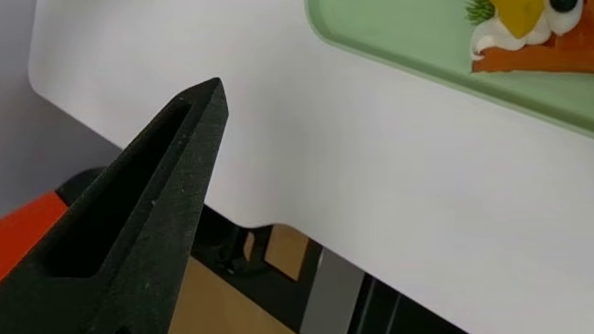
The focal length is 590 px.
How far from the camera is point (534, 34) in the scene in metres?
0.270

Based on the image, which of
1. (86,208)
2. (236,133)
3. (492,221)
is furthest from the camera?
(236,133)

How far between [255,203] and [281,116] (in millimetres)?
75

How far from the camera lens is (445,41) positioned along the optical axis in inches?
13.82

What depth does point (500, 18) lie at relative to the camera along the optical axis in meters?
0.276

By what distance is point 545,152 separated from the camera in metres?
0.314

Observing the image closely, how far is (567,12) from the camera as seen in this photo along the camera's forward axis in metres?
0.254

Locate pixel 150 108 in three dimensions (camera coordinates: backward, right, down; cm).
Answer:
(-57.7, -13.3, -5.6)

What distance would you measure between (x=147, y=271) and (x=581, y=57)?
24.4 centimetres

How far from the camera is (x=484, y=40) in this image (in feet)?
0.946

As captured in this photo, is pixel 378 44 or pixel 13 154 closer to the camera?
pixel 378 44

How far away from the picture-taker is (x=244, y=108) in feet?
1.596

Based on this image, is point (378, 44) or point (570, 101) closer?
point (570, 101)

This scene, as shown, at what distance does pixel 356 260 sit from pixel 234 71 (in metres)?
0.186

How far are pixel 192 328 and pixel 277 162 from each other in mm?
1577

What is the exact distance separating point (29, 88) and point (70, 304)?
747mm

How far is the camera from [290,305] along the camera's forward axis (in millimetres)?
614

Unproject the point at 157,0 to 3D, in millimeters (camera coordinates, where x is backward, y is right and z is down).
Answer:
(-560, -125, -153)

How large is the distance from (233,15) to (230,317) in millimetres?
1435

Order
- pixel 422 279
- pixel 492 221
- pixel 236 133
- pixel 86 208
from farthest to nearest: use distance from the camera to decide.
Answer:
pixel 236 133 → pixel 422 279 → pixel 492 221 → pixel 86 208

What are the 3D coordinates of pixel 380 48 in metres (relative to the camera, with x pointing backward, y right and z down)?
(-0.386, 0.055, -0.078)

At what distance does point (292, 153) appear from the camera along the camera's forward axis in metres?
0.454

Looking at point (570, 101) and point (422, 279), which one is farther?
point (422, 279)
